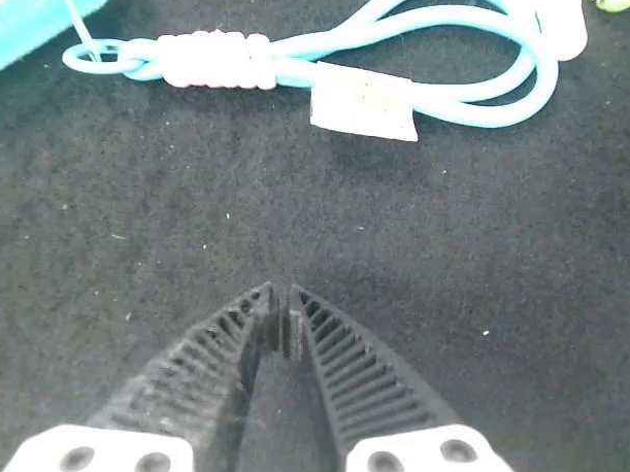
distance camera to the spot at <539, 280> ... 16cm
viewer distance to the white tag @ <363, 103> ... 16cm
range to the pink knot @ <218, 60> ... 16cm
